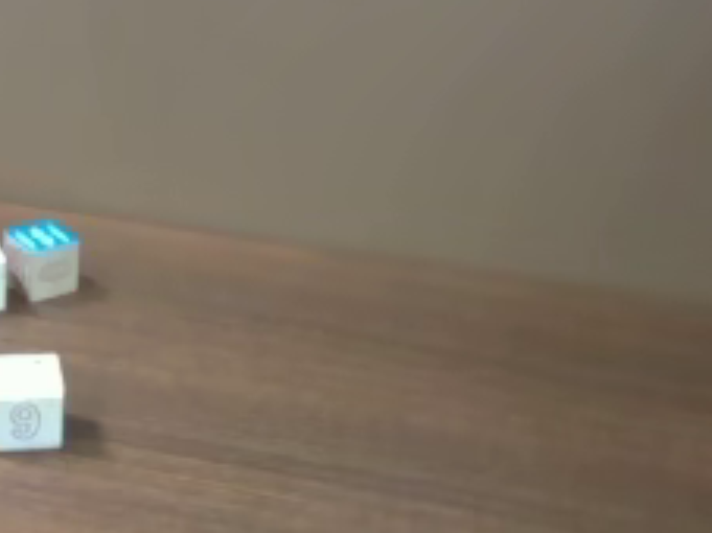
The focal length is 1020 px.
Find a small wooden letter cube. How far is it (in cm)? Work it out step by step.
Position in the image: (23, 374)
Edges: (25, 355), (25, 449)
Span in pixels = 449 - 355 = 94 px
True span ≈ 3.8 cm
Distance = focal length × true span / span in pixels = 1020 × 3.8 / 94 = 41.2 cm
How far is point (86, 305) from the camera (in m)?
0.54
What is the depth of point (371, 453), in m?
0.44
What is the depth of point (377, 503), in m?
0.41
